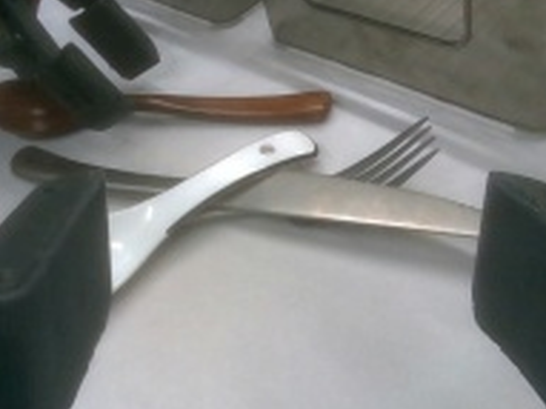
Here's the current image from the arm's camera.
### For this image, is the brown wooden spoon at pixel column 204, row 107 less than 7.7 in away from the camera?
No

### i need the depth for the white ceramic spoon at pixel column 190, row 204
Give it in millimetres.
233 mm, roughly.

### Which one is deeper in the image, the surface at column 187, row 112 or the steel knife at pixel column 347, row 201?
The surface at column 187, row 112 is deeper.

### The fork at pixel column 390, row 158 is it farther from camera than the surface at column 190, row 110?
No

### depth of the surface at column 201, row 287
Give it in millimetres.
Approximately 225 mm.

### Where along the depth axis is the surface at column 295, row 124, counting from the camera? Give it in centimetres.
I'd say 27.3 cm.

